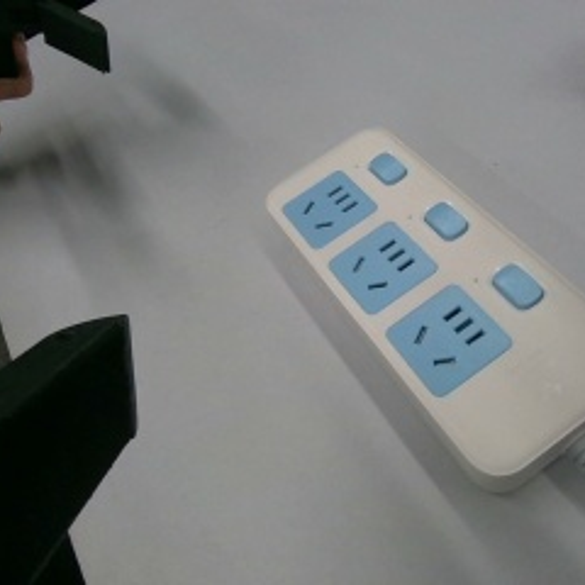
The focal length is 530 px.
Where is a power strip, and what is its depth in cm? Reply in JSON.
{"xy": [515, 361], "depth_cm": 18.1}
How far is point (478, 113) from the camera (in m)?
0.287
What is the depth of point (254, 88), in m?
0.353
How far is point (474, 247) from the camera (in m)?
0.209
